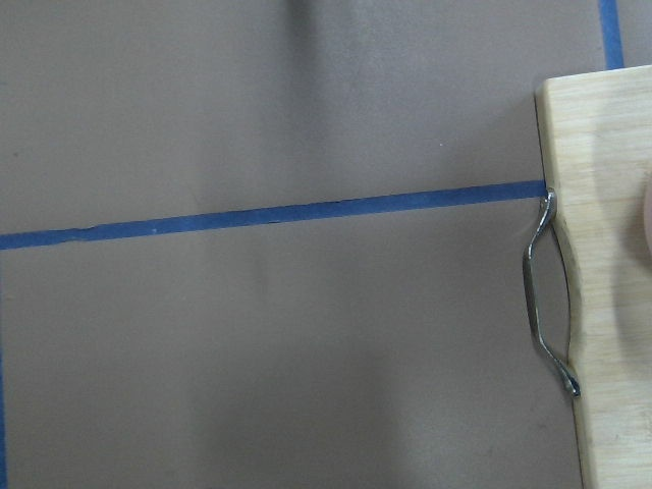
<question>Could you estimate how far the spot at pixel (412, 72) is from the camera?</question>
<answer>Roughly 11.4 in.</answer>
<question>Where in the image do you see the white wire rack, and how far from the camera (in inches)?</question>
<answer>There isn't a white wire rack in this view.</answer>
